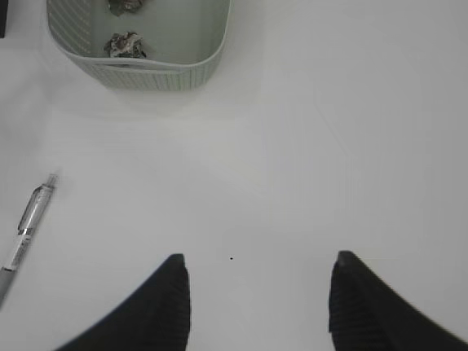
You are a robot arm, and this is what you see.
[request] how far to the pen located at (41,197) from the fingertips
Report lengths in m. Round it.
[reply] 0.35
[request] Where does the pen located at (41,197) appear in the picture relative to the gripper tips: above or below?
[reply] above
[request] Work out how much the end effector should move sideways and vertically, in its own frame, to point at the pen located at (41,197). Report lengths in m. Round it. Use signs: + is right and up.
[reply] [-0.21, -0.11]
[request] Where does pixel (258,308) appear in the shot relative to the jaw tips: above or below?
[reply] below
